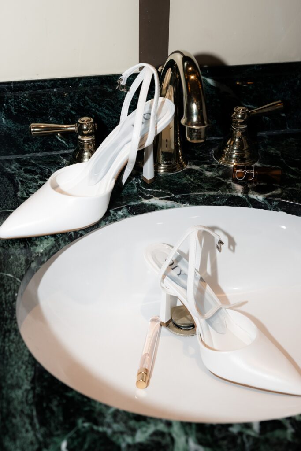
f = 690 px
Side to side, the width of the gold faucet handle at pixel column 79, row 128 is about 6cm.
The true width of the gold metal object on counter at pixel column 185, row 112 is 6cm.
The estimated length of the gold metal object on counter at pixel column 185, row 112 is 15cm.
